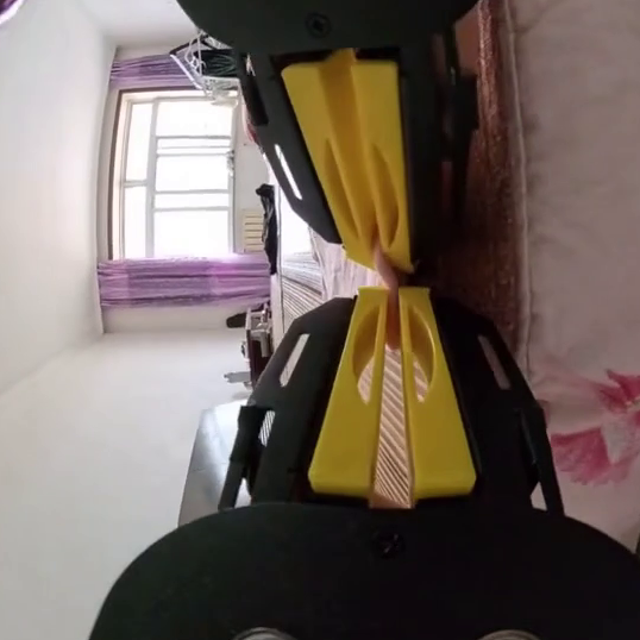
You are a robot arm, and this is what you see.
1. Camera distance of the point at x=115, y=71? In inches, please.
Close to 199.9in.
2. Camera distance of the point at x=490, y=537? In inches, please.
Close to 1.8in.
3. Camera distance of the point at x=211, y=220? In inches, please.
Close to 265.0in.
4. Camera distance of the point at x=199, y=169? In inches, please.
Close to 253.8in.
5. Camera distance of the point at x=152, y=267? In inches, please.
Close to 244.0in.
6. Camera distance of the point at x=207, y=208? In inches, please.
Close to 262.7in.
